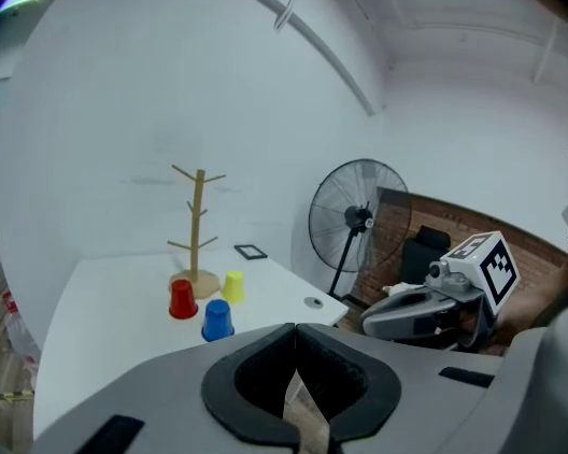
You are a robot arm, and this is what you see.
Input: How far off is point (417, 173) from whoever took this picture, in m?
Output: 1.285 metres.
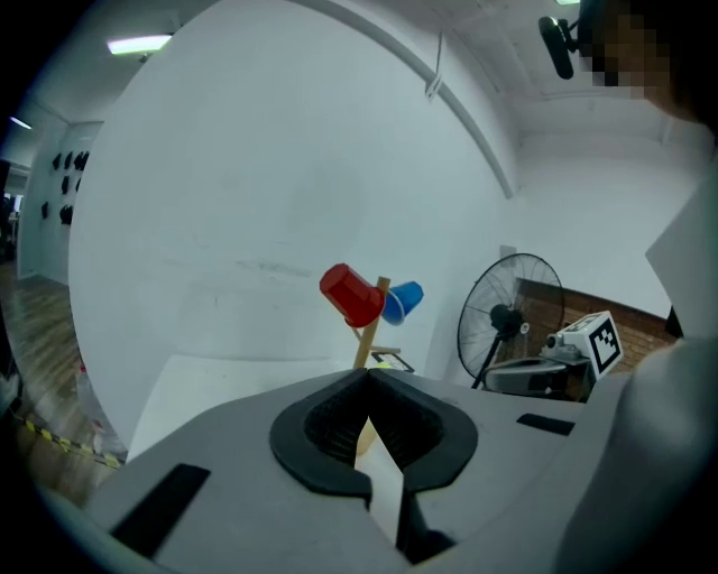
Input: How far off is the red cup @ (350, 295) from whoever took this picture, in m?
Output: 0.211 metres.
